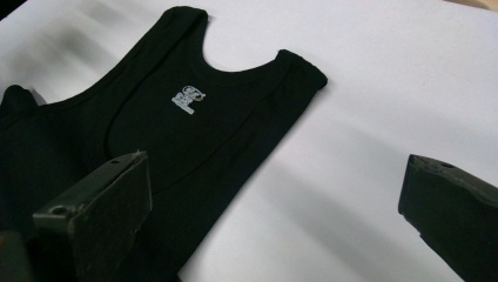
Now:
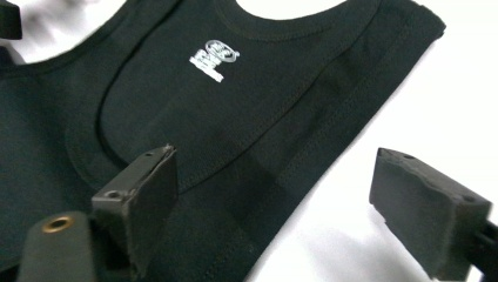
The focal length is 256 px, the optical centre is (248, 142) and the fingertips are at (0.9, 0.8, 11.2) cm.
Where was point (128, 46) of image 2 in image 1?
[127, 89]
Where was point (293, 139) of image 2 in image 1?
[236, 149]
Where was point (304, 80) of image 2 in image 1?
[245, 113]
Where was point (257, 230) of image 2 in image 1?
[213, 207]
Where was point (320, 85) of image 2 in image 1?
[253, 115]
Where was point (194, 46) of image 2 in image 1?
[174, 90]
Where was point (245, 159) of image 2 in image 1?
[206, 164]
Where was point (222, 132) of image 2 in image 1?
[193, 147]
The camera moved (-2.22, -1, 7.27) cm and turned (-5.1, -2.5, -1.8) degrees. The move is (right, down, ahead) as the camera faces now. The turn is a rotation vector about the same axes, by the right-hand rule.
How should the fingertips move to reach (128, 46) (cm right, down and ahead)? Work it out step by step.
Match in image 1: (127, 89)
Lens distortion: small, but the point shifts too little to triangulate reliably
Estimated depth ~ 18.5 cm
Right of the camera = (x - centre x) * depth / focal length = (128 - 248) * 18.5 / 256 = -8.7 cm
Down from the camera = (y - centre y) * depth / focal length = (46 - 142) * 18.5 / 256 = -6.9 cm
Offset = (right, down, depth) - fingertips = (-8.7, -6.9, 18.5) - (0.9, 0.8, 11.2) = (-9.6, -7.7, 7.3) cm
Would closing now pinch that exact spot? no
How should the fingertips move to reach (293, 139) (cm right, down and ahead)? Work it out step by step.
Match in image 1: (236, 149)
Lens distortion: small
Corrected for the turn = (236, 149) rotated by (5.1, 2.5, 1.8) degrees = (247, 126)
Disparity in x = 247 - 293 = -46 px
Pixels from centre = 247 - 248 = -1 px
Depth = (focal length * move right - pixels from centre * move ahead) / disparity = (256 * (-2.22) - (-1) * 7.27) / (-46) = (-568.32 - (-7.27)) / (-46) = -561.05 / (-46) = 12.2 cm
Right of the camera = (x - centre x) * depth / focal length = (293 - 248) * 12.2 / 256 = 2.1 cm
Down from the camera = (y - centre y) * depth / focal length = (139 - 142) * 12.2 / 256 = -0.1 cm
Offset = (right, down, depth) - fingertips = (2.1, -0.1, 12.2) - (0.9, 0.8, 11.2) = (1.2, -0.9, 1.0) cm
Would closing now pinch that exact spot? maybe
